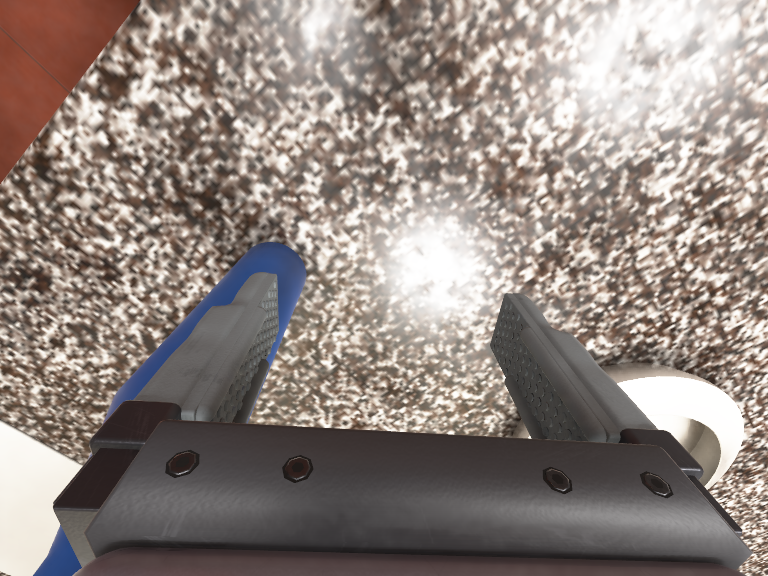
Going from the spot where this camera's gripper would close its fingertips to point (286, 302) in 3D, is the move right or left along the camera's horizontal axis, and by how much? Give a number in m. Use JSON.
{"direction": "left", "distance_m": 0.075}

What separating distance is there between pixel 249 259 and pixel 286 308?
5.6cm

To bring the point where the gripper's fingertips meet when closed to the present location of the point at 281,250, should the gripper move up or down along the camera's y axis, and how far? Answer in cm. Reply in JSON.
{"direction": "up", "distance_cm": 4.3}

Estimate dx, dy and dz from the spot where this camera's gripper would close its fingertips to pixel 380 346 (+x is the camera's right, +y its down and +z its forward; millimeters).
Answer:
(-6, 51, 217)

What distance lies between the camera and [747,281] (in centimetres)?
34.7

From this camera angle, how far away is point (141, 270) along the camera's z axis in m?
0.326

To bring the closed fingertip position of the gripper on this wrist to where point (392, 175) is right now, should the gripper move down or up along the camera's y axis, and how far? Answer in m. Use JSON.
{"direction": "up", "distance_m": 0.104}

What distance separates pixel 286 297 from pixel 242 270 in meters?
0.037

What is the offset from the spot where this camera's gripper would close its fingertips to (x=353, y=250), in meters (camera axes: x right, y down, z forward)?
(-0.030, -0.045, 0.170)

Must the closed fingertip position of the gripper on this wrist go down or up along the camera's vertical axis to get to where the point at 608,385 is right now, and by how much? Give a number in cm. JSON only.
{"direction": "down", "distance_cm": 1.7}

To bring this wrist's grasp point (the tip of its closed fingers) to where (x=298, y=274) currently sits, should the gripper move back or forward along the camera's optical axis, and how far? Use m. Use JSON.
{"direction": "forward", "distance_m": 0.151}

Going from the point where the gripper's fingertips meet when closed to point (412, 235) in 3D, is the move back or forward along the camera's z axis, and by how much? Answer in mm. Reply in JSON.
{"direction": "forward", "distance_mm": 165}

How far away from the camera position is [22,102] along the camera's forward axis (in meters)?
1.044

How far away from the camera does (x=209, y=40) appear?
25.1 centimetres

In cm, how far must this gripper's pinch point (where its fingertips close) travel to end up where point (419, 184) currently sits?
17.7

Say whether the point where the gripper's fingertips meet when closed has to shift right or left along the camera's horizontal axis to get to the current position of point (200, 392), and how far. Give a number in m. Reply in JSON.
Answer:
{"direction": "left", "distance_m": 0.045}

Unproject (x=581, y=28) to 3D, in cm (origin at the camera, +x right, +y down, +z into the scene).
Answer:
(14.2, -18.6, 25.3)

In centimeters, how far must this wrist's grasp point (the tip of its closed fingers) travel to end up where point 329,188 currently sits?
17.9

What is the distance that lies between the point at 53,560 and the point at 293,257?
23.3 centimetres

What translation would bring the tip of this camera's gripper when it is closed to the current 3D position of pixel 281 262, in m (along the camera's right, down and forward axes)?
(-0.087, -0.031, 0.136)
